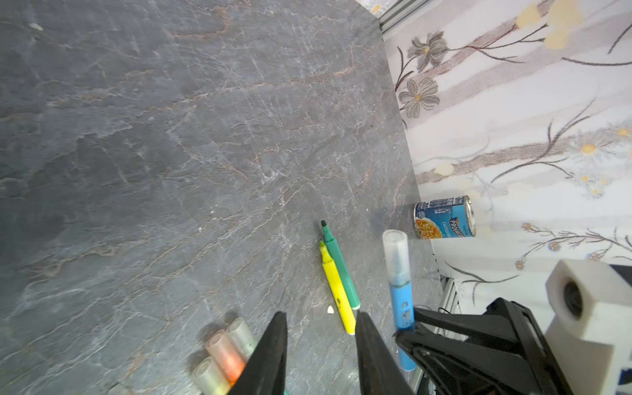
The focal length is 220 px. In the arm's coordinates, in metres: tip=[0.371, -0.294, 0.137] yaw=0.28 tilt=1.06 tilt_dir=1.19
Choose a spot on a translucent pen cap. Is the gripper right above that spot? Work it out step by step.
Translucent pen cap: at (209, 379)
Where the gripper would land: (203, 298)
Error right in the picture ≈ 0.007 m
Error up in the picture ≈ -0.050 m
Picture right, in the arm's axes = (cos(yaw), sin(yaw)) = (cos(0.28), sin(0.28)) = (0.961, 0.276)
Picture up, in the arm's axes = (-sin(yaw), cos(yaw)) = (-0.276, 0.961)
Move = error right × picture right + error up × picture up = 0.007 × (0.961, 0.276) + (-0.050) × (-0.276, 0.961) = (0.021, -0.046) m
New position = tip + move = (0.371, -0.294) + (0.021, -0.046) = (0.392, -0.340) m
Length of the move = √(0.021² + (-0.046)²) = 0.051 m
Lined up (within 0.02 m)? 0.051 ≥ 0.02, so no
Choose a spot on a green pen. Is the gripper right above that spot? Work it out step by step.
Green pen: at (330, 240)
Where the gripper would land: (203, 298)
Error right in the picture ≈ 0.138 m
Error up in the picture ≈ 0.051 m
Picture right, in the arm's axes = (cos(yaw), sin(yaw)) = (cos(0.28), sin(0.28)) = (0.961, 0.276)
Picture up, in the arm's axes = (-sin(yaw), cos(yaw)) = (-0.276, 0.961)
Move = error right × picture right + error up × picture up = 0.138 × (0.961, 0.276) + 0.051 × (-0.276, 0.961) = (0.119, 0.087) m
New position = tip + move = (0.371, -0.294) + (0.119, 0.087) = (0.490, -0.207) m
Length of the move = √(0.119² + 0.087²) = 0.147 m
Lined up (within 0.02 m)? 0.147 ≥ 0.02, so no
